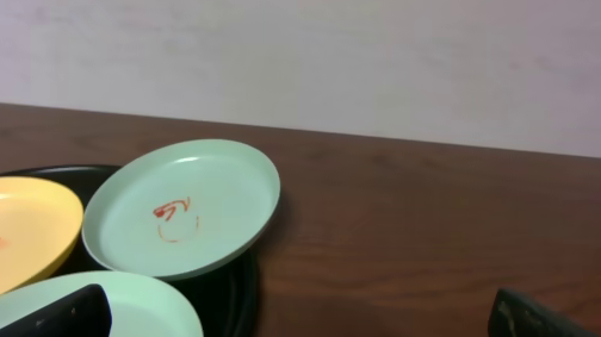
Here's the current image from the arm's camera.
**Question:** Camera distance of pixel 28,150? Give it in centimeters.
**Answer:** roughly 48.8 centimeters

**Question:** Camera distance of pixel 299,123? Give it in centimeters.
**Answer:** roughly 61.2 centimeters

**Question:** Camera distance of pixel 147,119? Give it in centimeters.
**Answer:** roughly 60.5 centimeters

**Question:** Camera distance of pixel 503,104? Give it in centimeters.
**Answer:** roughly 59.5 centimeters

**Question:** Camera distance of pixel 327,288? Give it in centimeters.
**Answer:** roughly 33.0 centimeters

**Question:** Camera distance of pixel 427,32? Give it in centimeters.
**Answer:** roughly 54.4 centimeters

